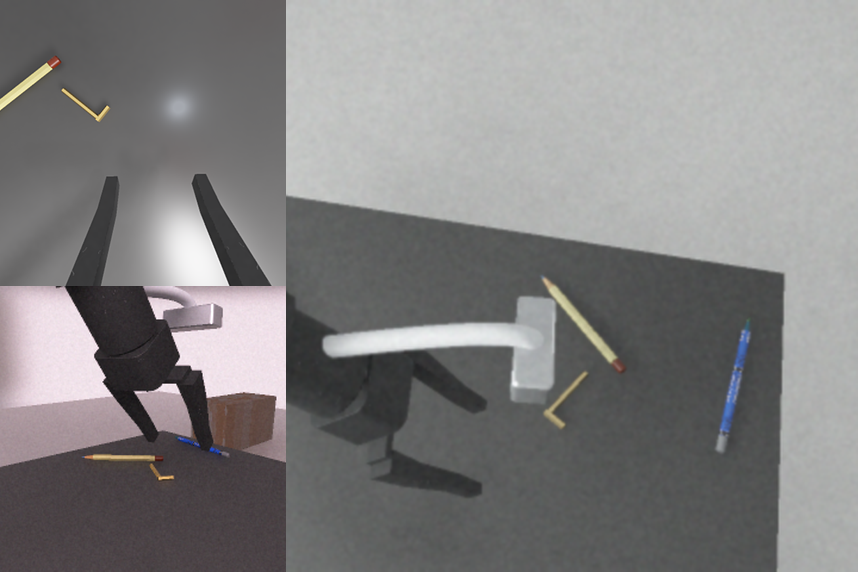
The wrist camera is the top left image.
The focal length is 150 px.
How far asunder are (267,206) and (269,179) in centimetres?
4.2

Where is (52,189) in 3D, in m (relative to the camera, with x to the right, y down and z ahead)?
(-0.120, 0.062, 0.205)

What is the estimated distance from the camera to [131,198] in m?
0.21

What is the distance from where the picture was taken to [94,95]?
194 millimetres

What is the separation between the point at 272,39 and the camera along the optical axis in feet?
0.65

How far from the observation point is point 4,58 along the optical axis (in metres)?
0.18

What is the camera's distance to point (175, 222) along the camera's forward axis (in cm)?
21.9

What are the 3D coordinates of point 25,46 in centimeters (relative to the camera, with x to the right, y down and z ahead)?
(-14.2, -11.7, 18.4)

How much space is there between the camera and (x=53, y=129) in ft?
0.65

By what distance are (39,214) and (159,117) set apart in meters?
0.21

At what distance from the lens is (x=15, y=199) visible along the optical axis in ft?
0.67

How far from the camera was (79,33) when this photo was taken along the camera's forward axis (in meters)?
0.18

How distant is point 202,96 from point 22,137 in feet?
0.78

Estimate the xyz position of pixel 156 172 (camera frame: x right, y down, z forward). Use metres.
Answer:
(0.019, 0.041, 0.210)

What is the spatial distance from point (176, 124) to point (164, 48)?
98mm

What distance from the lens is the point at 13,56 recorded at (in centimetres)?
18.5
